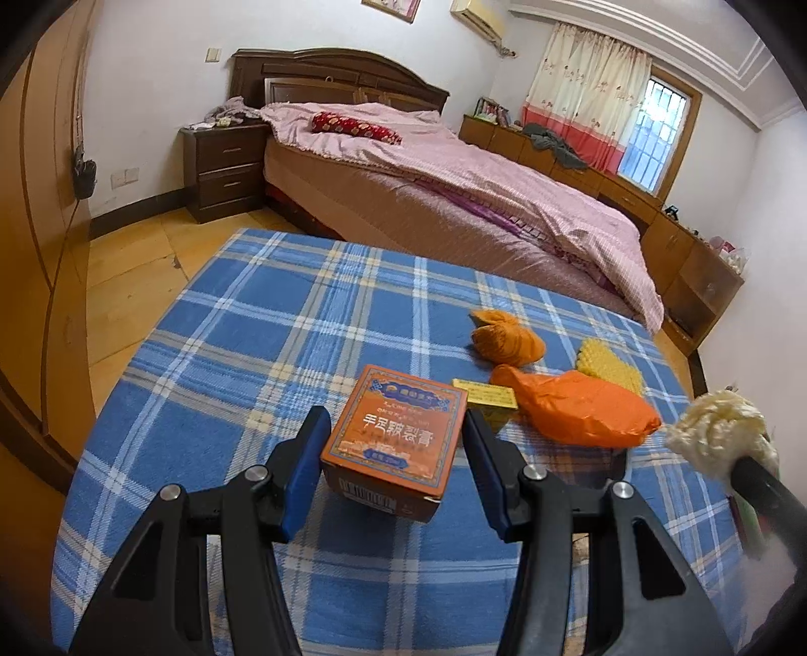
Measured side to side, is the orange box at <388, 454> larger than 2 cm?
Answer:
yes
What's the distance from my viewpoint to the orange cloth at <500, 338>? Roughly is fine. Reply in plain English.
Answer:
About 22 cm from the camera.
